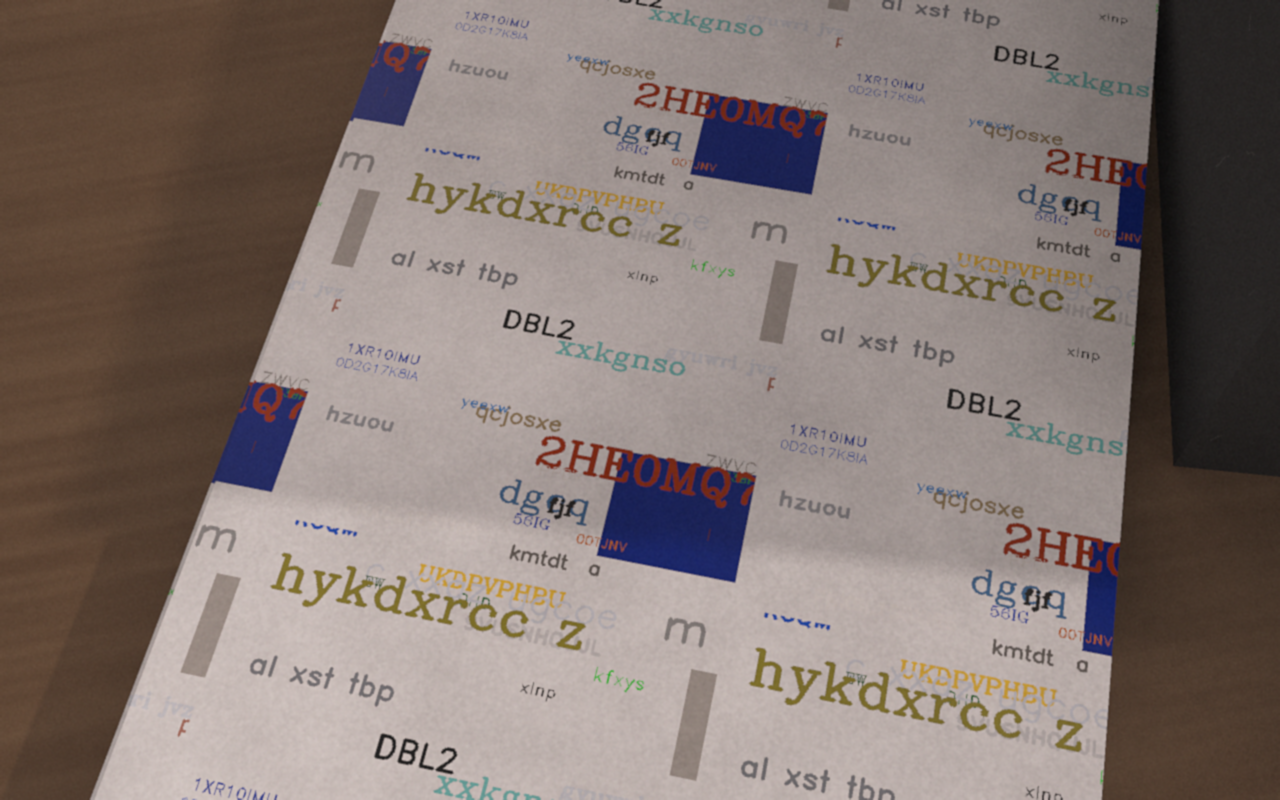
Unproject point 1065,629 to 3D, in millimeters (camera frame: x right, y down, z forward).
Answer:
(62, 33, 225)

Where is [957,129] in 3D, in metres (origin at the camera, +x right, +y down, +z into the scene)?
(0.055, -0.047, 0.269)

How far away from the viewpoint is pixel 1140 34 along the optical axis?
0.279 m

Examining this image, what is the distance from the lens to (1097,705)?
0.220m

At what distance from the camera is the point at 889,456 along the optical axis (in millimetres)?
239

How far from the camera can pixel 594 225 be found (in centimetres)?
26.0

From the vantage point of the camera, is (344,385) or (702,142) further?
(702,142)

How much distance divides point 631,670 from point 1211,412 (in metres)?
0.097

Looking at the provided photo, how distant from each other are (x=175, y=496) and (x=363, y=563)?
40 millimetres

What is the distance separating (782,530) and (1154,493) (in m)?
0.064

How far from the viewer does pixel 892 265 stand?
0.256 m

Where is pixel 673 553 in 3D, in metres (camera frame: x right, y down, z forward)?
(0.005, 0.023, 0.231)

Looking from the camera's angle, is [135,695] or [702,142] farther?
[702,142]

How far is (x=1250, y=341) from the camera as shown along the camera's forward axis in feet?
0.721

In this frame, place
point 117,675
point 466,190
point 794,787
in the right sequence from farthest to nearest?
point 466,190
point 117,675
point 794,787

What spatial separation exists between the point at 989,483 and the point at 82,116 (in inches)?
7.01

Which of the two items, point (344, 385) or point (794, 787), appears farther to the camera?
point (344, 385)

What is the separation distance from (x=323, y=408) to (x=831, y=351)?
3.19 inches

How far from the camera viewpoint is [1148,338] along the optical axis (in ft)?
0.865

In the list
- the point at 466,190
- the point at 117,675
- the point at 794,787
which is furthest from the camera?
the point at 466,190

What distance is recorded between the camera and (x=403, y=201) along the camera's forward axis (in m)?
0.262

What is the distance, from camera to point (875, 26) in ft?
0.920

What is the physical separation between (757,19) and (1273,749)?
0.150 meters
